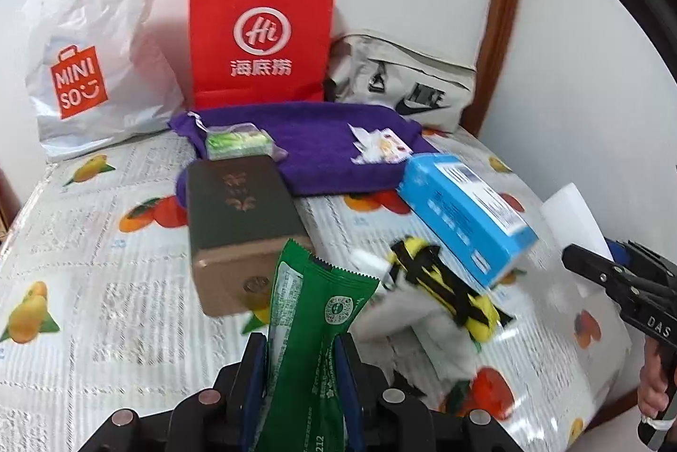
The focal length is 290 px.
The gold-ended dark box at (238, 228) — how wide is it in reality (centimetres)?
About 7.6 centimetres.
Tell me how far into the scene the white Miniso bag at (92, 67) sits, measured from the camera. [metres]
About 0.237 metres.
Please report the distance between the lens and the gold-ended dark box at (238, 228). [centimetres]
About 18.4 centimetres.
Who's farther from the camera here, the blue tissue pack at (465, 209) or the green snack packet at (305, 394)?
The blue tissue pack.
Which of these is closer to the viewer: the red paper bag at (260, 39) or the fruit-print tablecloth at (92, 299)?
The fruit-print tablecloth.
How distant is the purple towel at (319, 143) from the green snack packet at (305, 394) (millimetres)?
About 373 millimetres.
